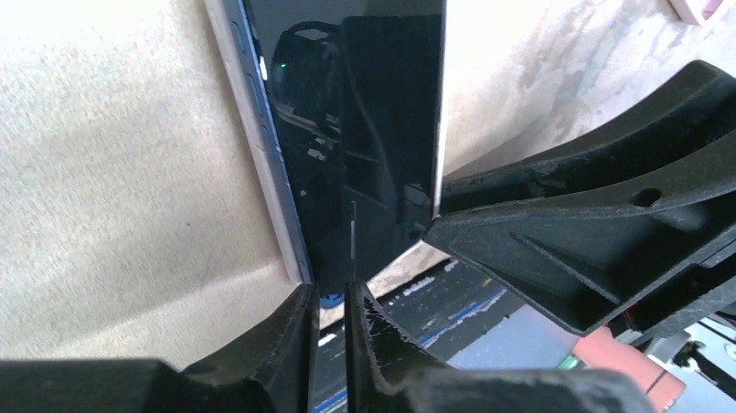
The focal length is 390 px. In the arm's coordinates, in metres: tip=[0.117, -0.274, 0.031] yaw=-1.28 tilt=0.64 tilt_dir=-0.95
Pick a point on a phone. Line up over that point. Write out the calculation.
Phone: pixel (333, 61)
Going straight down, the gripper lands at: (318, 272)
Error right in the image ≈ 0.011 m
Error up in the image ≈ 0.077 m
Image right, in the arm's axes = (cos(yaw), sin(yaw)) = (cos(-1.28), sin(-1.28)) = (0.287, -0.958)
Image up, in the arm's axes = (-sin(yaw), cos(yaw)) = (0.958, 0.287)
Move = error right × image right + error up × image up = 0.011 × (0.287, -0.958) + 0.077 × (0.958, 0.287) = (0.077, 0.012) m
New position = tip + move = (0.117, -0.274) + (0.077, 0.012) = (0.194, -0.262) m
Distance to move = √(0.077² + 0.012²) = 0.078 m
Lined up already (within 0.02 m)? 0.078 ≥ 0.02, so no
